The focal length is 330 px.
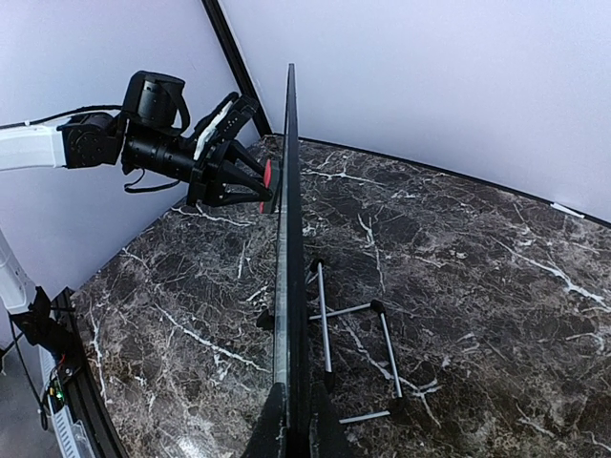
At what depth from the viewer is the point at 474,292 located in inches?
15.00

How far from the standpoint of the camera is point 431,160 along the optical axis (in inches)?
24.06

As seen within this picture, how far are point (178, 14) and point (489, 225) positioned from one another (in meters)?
0.845

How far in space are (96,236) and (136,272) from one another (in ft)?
0.649

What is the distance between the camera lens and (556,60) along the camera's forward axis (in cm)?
31.3

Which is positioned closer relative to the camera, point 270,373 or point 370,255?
point 270,373

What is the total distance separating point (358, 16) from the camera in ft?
1.651

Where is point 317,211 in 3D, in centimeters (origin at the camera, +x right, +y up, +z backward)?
(3.8, 3.4, -60.2)

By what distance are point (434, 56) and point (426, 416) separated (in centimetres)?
52.4

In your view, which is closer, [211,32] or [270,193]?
[270,193]

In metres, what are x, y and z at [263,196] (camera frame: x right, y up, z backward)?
(-0.043, 0.043, -0.415)

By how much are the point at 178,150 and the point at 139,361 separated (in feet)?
1.129

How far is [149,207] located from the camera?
811 mm

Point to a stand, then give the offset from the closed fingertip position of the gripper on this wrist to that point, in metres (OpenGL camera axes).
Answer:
(379, 307), offset (0.109, -0.051, -0.321)

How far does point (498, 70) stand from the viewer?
393 millimetres

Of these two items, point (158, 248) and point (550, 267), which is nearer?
point (550, 267)

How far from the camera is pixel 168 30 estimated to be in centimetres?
67.7

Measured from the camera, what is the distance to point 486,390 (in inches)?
11.34
